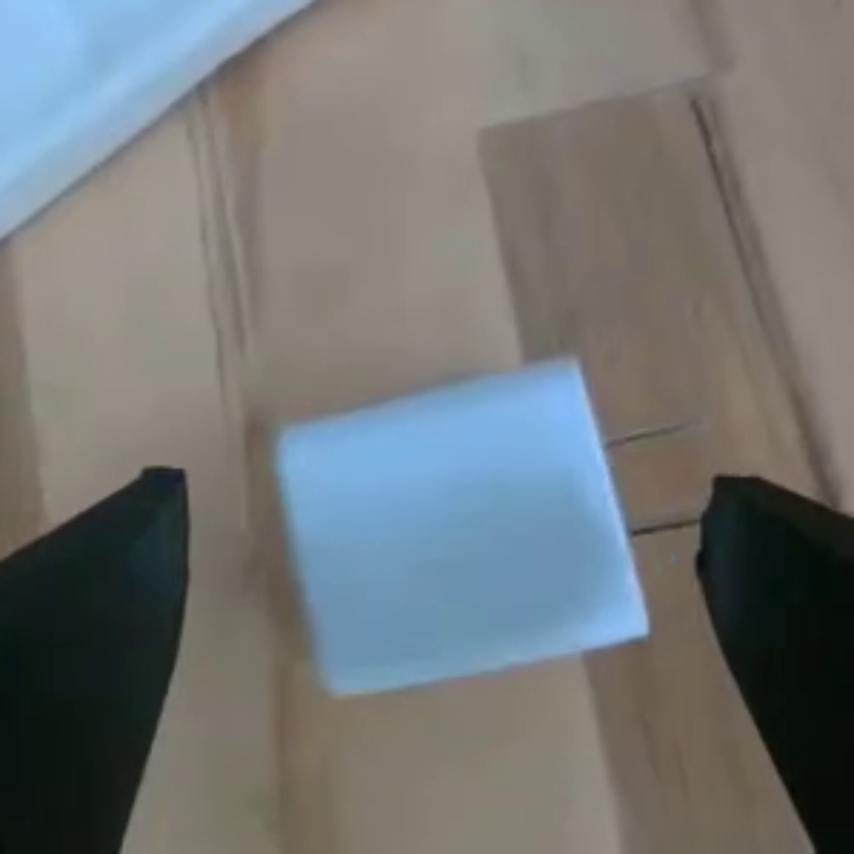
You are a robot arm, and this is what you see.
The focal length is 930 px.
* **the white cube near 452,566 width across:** 4.5 centimeters
